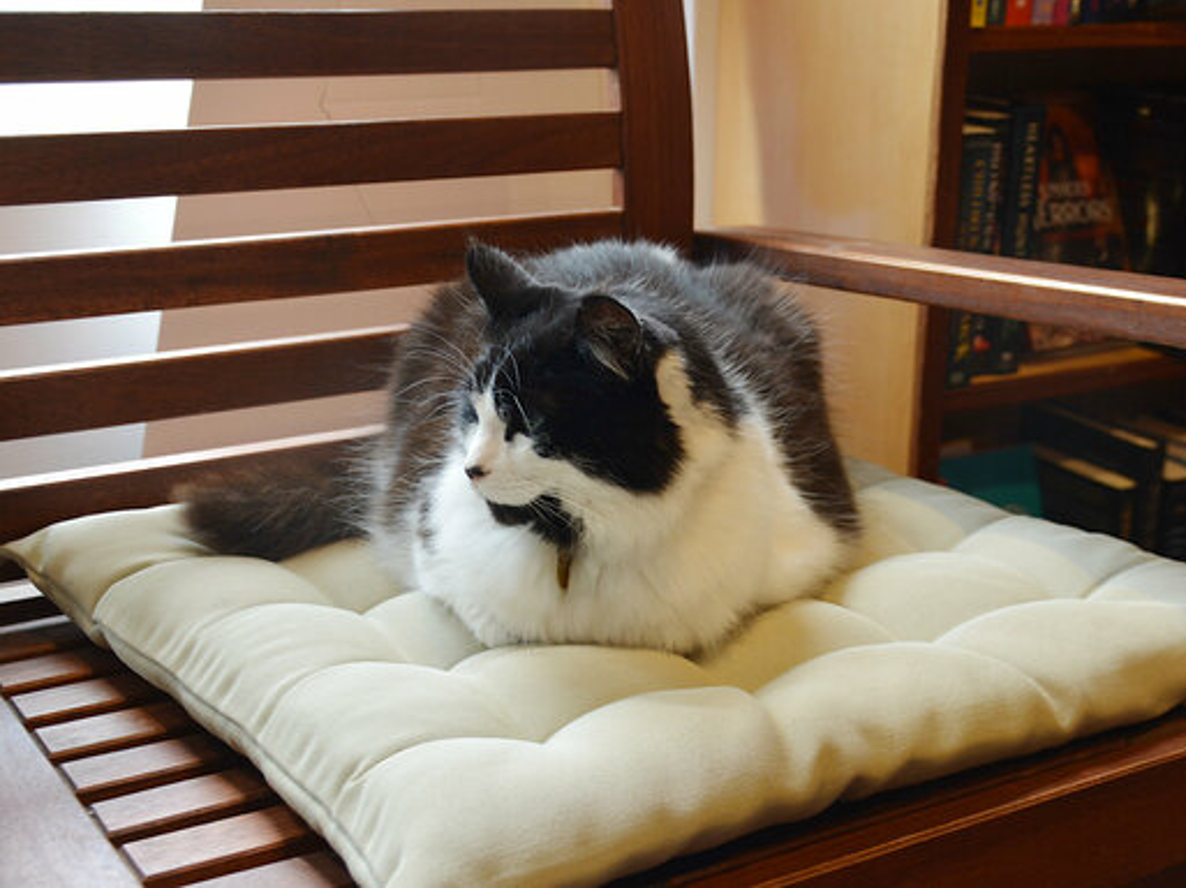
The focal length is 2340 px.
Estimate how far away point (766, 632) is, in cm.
145.8
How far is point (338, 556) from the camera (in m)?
1.554
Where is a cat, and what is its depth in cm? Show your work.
Position in the image: (586, 454)
Opposite edges: (183, 496), (831, 426)
Size in pixels = √((831 − 183)² + (496 − 426)²) = 652 px
Physical size ≈ 39.5 cm
Distance = focal length × physical size / size in pixels = 2340 × 39.5 / 652 = 141.8 cm
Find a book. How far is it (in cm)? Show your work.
Position in the image: (981, 241)
Opposite edges: (969, 382), (986, 112)
Size in pixels = √((986 − 969)² + (382 − 112)²) = 271 px
Physical size ≈ 22.7 cm
Distance = focal length × physical size / size in pixels = 2340 × 22.7 / 271 = 196.0 cm
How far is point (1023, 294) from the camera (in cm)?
152.5
